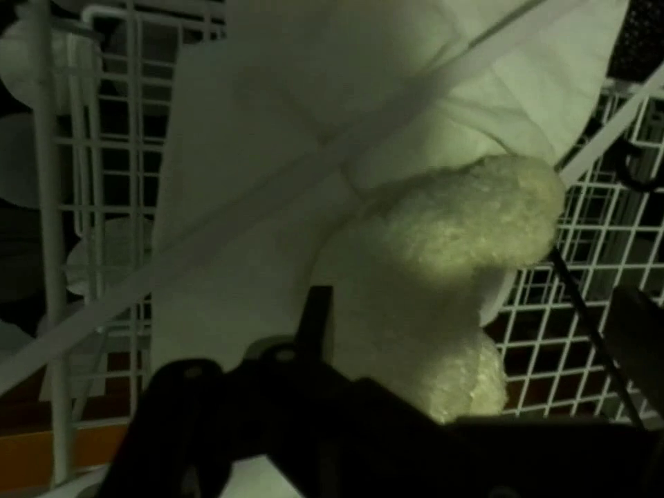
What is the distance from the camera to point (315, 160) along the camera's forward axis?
0.698 ft

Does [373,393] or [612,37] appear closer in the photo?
[373,393]

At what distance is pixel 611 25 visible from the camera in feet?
0.82

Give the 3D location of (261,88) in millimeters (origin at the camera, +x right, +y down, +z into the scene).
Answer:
(-27, -61, 196)

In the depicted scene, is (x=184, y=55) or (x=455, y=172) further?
(x=455, y=172)

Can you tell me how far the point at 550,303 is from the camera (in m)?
0.32

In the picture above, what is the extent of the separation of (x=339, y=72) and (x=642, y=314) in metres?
0.14

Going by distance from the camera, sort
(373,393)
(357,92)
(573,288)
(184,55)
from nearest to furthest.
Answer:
(373,393), (184,55), (357,92), (573,288)

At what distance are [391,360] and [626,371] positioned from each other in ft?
0.28

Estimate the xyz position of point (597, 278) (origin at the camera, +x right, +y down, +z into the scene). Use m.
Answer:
(0.182, 0.020, 0.334)

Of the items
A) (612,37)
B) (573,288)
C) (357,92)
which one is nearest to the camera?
(357,92)

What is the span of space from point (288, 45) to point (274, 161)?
1.78 inches

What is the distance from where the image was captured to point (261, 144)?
20.4 centimetres

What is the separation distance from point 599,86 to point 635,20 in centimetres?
4.1

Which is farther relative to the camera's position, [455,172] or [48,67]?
[455,172]

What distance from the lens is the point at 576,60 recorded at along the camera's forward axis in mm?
249

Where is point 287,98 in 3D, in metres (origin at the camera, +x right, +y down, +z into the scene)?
(-0.017, -0.059, 0.203)

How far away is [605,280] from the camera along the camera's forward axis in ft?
1.11

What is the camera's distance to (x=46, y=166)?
198mm

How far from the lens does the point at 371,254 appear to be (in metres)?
0.20

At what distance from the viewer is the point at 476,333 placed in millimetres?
205

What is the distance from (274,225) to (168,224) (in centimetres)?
4.2

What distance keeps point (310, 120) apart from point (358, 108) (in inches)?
0.87
